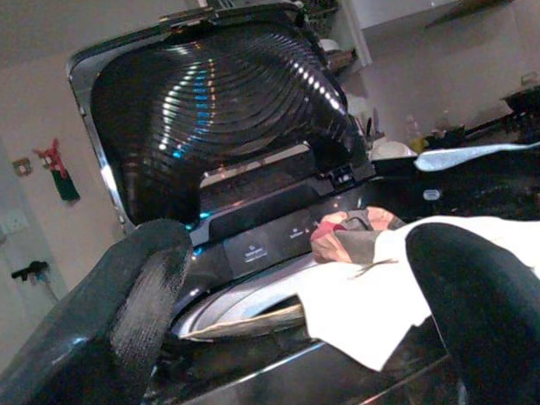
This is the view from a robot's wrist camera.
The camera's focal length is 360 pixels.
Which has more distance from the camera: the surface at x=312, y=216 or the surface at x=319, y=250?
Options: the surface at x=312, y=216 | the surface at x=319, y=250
the surface at x=312, y=216
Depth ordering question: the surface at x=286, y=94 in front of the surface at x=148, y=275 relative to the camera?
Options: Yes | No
No
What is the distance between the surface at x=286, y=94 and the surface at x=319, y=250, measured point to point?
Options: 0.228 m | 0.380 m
0.380 m
